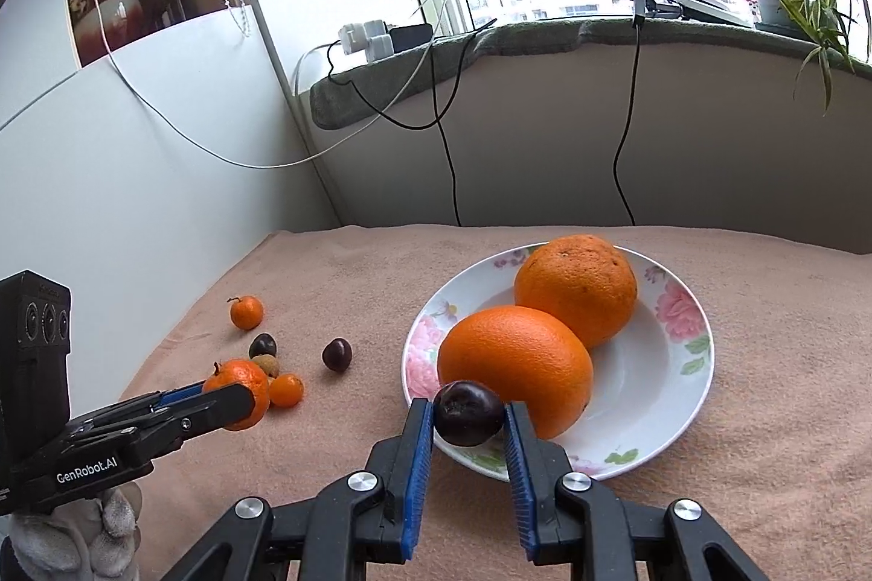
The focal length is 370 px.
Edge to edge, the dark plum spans 22 mm.
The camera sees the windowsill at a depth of 300 mm.
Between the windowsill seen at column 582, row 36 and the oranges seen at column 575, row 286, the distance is 316 mm.
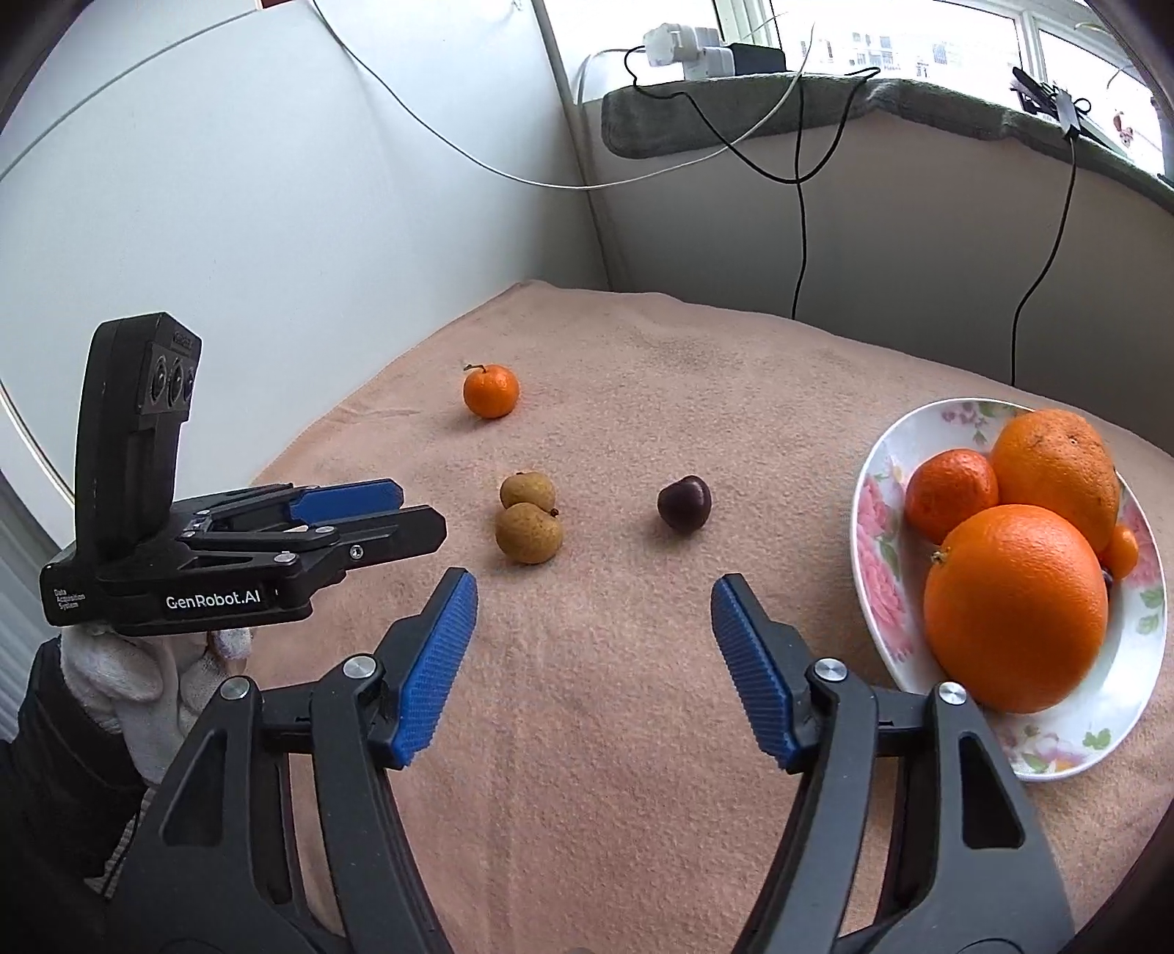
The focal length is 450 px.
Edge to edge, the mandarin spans 38 mm.
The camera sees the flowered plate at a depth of 148 mm.
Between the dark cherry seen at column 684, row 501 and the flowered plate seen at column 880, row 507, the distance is 83 mm.
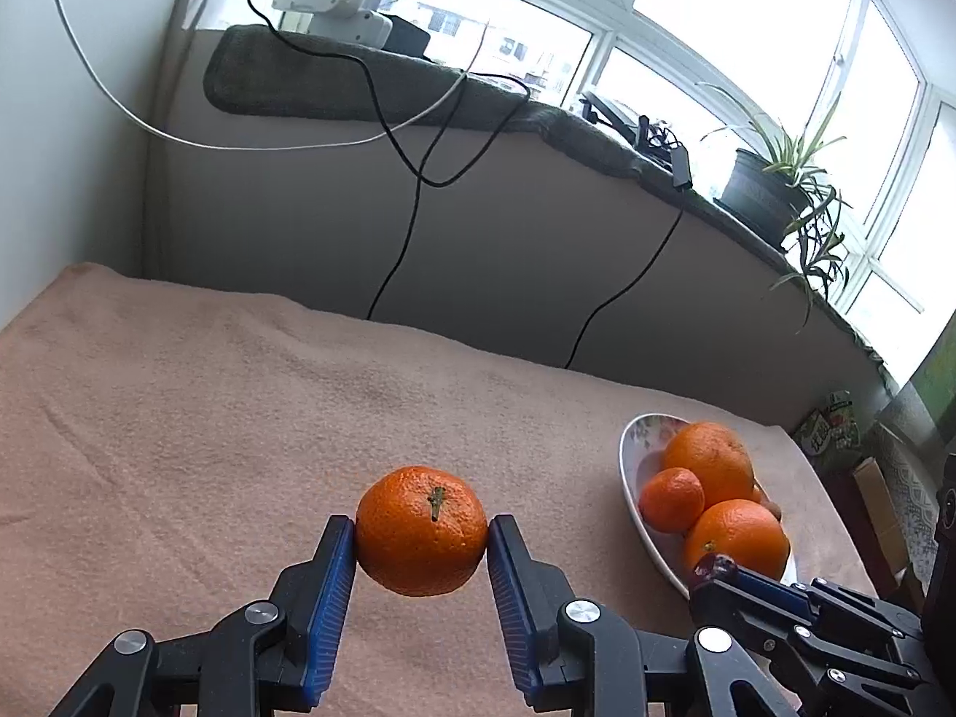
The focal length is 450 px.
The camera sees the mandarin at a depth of 105 mm.
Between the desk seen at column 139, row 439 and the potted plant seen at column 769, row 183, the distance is 747 mm.
